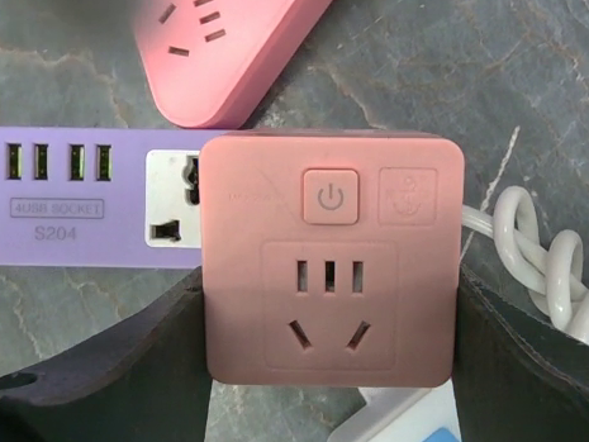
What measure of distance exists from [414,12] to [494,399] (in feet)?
0.55

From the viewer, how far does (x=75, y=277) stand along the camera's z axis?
0.23 meters

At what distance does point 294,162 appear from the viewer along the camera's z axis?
0.416ft

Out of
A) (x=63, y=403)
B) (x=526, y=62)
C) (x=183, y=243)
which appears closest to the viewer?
(x=63, y=403)

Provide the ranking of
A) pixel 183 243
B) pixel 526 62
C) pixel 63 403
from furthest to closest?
pixel 526 62 → pixel 183 243 → pixel 63 403

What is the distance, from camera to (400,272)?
0.12 meters

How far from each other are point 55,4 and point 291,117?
10.5 centimetres

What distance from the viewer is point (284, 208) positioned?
12.7 cm

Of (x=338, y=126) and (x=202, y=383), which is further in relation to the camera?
(x=338, y=126)

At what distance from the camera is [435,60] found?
0.22 metres

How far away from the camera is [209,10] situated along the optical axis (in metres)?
0.19

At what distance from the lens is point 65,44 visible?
0.739ft

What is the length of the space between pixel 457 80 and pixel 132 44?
0.13 m

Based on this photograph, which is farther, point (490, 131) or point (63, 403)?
point (490, 131)

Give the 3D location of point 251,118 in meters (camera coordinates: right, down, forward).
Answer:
(-0.016, -0.040, 0.216)

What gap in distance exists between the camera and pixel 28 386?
0.242 feet

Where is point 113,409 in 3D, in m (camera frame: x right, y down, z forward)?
(-0.025, 0.026, 0.078)

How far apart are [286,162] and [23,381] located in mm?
71

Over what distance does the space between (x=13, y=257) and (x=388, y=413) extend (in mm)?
143

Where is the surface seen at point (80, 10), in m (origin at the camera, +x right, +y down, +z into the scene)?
(-0.085, -0.084, 0.225)

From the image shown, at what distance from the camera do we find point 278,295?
0.421ft

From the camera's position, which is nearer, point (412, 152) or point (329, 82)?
point (412, 152)

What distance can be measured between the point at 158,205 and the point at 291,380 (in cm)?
9.0
